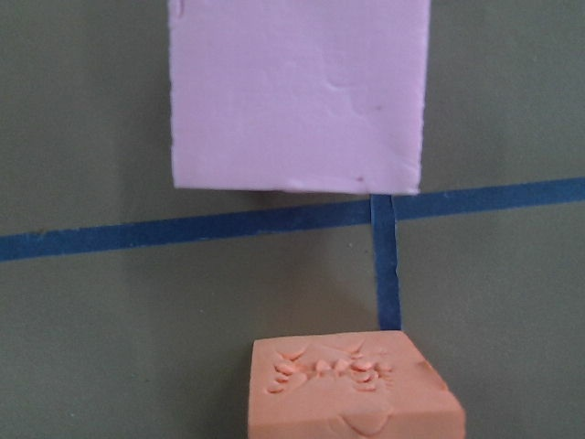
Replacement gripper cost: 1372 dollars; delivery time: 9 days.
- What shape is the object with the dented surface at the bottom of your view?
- It is a rectangular block with flat faces.
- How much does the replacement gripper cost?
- The replacement gripper costs 1372 dollars.
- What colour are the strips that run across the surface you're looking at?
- Dark blue
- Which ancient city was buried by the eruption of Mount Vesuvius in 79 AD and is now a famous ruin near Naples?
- Pompeii was buried by the eruption of Mount Vesuvius in 79 AD.
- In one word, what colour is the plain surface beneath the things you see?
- Grey
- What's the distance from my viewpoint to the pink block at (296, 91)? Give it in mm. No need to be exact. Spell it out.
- One hundred two millimetres
